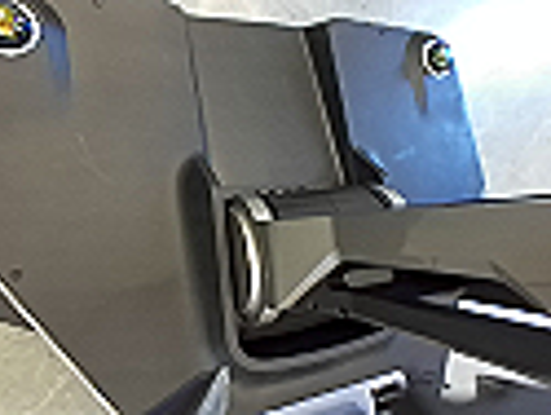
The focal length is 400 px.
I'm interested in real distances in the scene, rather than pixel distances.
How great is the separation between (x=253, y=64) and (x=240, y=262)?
28.9cm

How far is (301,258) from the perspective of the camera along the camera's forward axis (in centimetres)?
29.8

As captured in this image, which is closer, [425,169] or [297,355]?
[297,355]

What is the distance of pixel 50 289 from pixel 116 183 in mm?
112

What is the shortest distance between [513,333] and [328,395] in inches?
12.02

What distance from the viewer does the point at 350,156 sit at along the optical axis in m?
0.515

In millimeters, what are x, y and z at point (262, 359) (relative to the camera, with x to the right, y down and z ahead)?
(-13, 148, 390)

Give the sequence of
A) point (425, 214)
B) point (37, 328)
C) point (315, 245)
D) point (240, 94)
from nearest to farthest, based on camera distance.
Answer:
point (425, 214) < point (315, 245) < point (37, 328) < point (240, 94)

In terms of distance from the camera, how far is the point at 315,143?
0.525 metres

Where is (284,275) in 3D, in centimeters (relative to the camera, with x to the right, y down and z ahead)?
(0.7, 5.4, 31.7)

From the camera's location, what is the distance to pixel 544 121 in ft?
3.764

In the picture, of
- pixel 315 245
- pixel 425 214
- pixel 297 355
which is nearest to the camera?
pixel 425 214

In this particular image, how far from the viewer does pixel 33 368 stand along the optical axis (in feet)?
2.075

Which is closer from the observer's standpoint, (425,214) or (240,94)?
(425,214)

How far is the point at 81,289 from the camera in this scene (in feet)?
1.199

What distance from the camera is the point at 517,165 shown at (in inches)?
43.24

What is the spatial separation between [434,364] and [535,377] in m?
0.378

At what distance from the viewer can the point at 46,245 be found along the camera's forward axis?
36.3cm

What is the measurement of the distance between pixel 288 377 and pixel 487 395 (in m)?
0.370

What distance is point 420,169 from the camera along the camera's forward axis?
0.552m

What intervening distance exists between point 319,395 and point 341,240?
0.251 metres

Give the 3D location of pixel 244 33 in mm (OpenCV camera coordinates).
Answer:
(-41, -235, 539)

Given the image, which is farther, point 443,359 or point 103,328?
point 443,359
